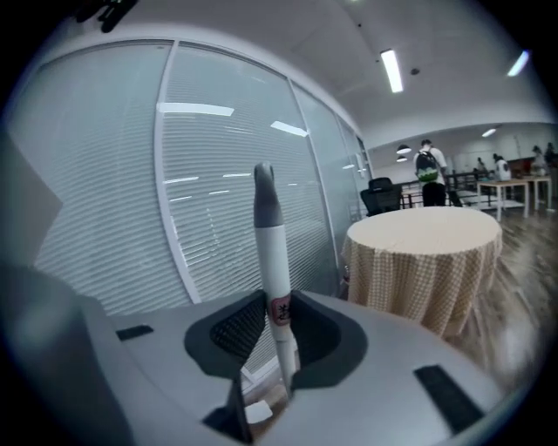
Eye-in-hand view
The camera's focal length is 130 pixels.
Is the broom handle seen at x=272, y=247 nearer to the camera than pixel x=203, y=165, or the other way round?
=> the broom handle seen at x=272, y=247
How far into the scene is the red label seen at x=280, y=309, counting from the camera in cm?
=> 9.8 cm
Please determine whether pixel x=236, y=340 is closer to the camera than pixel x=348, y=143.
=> yes
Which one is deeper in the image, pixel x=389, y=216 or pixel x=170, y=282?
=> pixel x=389, y=216
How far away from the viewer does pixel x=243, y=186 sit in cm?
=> 63.4 cm
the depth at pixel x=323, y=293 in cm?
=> 107.5 cm
